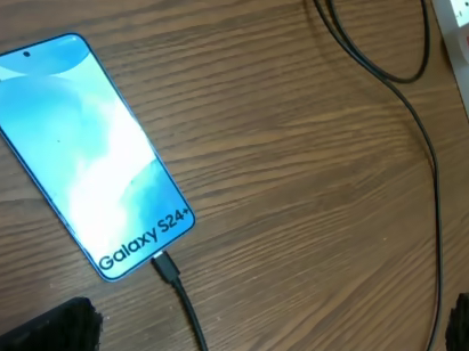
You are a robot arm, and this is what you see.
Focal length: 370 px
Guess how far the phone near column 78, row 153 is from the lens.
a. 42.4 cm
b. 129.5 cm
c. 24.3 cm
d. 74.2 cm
c

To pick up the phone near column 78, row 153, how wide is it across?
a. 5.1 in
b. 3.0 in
b

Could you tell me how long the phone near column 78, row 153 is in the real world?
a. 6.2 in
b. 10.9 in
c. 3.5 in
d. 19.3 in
a

